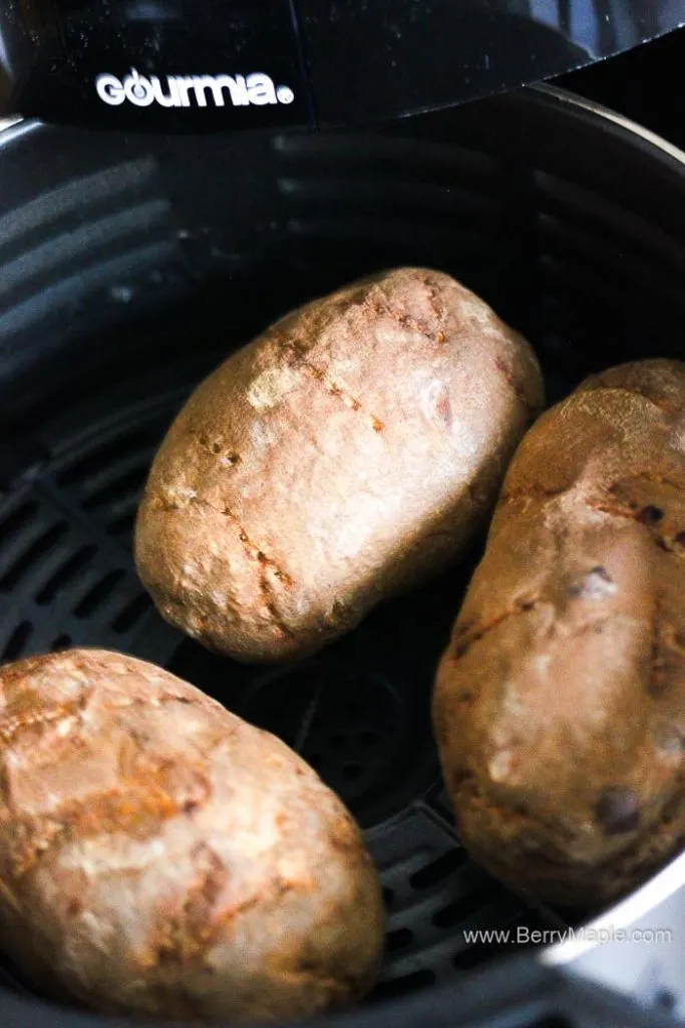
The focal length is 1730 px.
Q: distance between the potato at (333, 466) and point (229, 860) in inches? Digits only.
4.4
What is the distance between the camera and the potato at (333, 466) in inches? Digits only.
17.3
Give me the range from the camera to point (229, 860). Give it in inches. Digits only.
14.6
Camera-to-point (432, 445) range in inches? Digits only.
17.6
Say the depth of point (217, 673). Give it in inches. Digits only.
18.9
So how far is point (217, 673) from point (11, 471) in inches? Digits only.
3.8
